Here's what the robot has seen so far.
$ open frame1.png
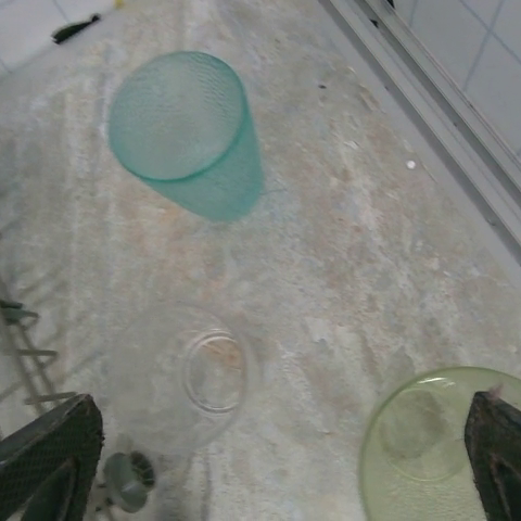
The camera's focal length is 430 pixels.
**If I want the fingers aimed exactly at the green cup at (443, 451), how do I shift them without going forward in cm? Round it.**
right: 10 centimeters, then down: 14 centimeters

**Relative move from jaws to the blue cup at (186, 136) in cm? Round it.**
left: 6 centimeters, then up: 2 centimeters, then forward: 23 centimeters

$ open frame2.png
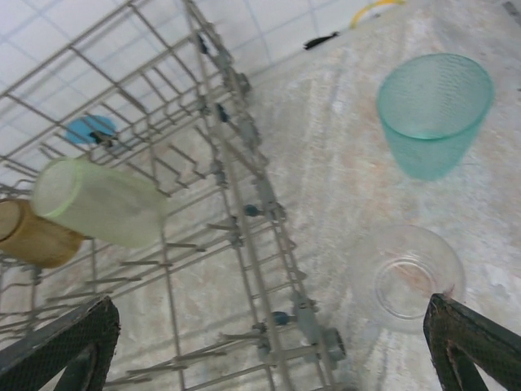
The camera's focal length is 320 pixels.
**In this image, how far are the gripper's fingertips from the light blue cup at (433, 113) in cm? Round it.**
~29 centimeters

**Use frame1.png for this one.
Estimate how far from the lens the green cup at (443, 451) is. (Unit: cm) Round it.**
~25 centimeters

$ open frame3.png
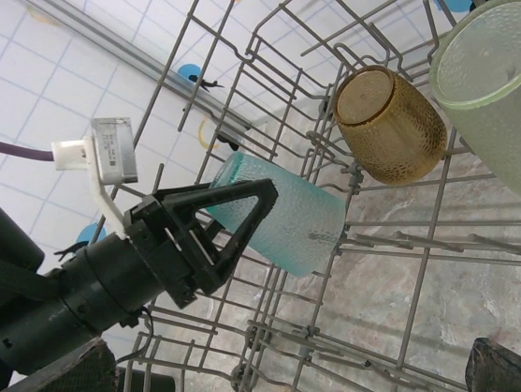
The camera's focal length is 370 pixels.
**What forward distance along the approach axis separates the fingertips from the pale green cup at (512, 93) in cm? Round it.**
~10 centimeters

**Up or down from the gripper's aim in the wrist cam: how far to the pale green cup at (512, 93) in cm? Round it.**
up: 6 centimeters

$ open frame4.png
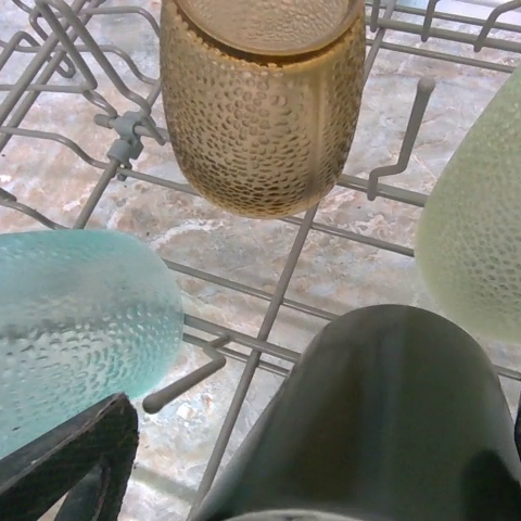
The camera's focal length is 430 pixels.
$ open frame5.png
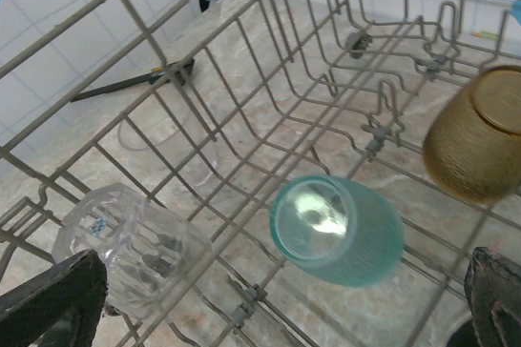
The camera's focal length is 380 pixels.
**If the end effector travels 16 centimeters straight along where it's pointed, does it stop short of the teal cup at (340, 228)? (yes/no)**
no

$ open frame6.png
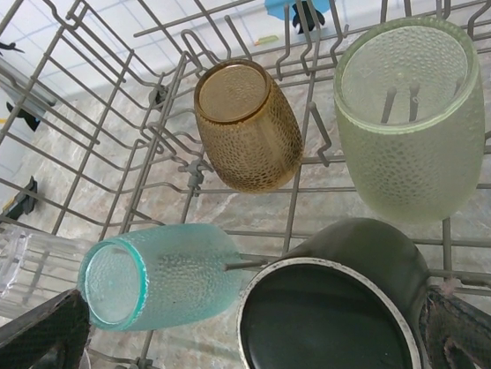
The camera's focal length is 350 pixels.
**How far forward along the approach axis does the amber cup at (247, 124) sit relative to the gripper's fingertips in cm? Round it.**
~13 centimeters

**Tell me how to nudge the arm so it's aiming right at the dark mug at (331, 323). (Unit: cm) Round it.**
right: 3 centimeters, then down: 4 centimeters

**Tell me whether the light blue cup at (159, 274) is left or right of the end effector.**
left

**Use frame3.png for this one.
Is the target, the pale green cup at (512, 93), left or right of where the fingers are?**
right

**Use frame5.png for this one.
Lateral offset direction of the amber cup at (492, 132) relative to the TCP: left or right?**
right

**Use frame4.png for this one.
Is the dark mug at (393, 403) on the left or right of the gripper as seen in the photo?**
right

